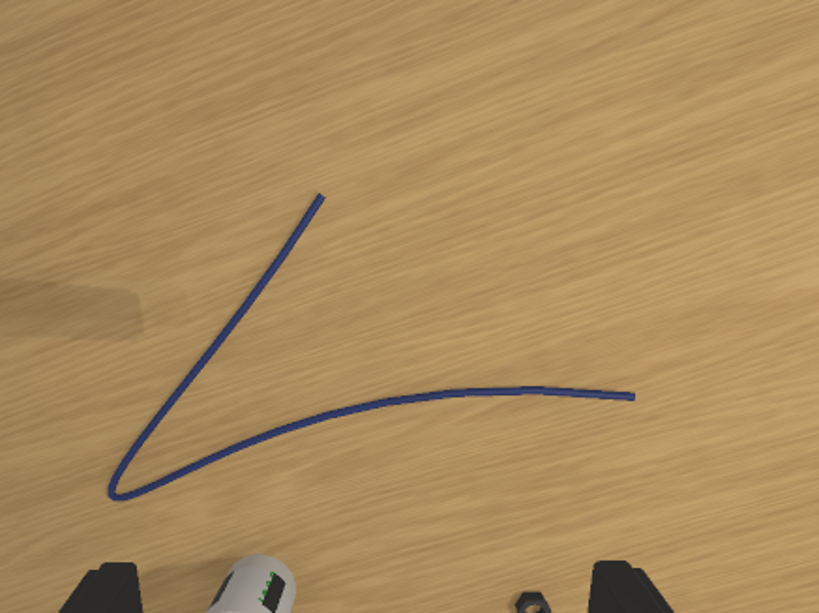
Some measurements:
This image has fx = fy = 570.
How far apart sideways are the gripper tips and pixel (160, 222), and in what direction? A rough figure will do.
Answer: About 12 centimetres to the left, I think.
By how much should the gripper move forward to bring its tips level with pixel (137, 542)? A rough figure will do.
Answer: 24 centimetres.
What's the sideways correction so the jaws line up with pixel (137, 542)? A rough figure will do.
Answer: It's 15 centimetres to the left.
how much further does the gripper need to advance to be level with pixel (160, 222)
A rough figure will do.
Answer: Roughly 26 centimetres ahead of the tips.
